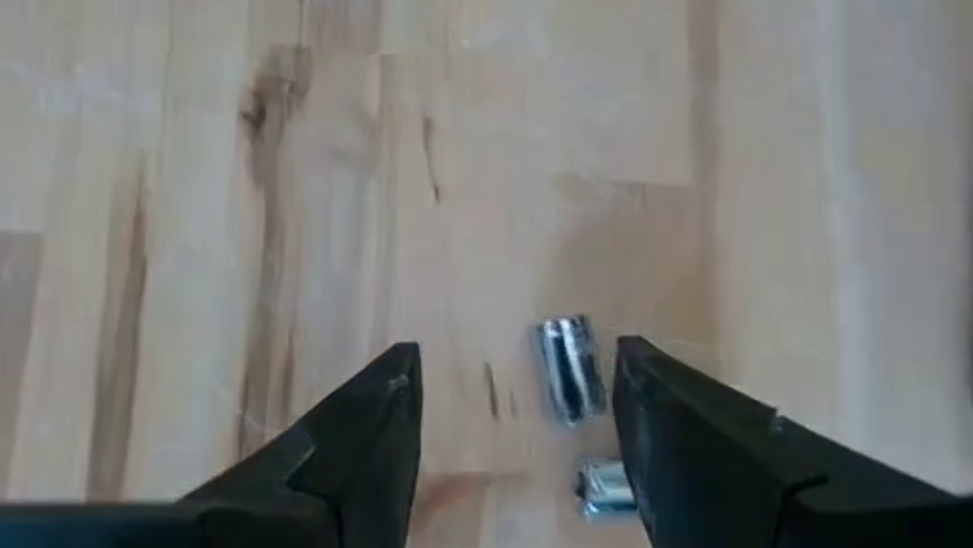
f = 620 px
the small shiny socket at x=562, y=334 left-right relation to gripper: Right
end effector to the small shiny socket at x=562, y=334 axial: 0.056 m
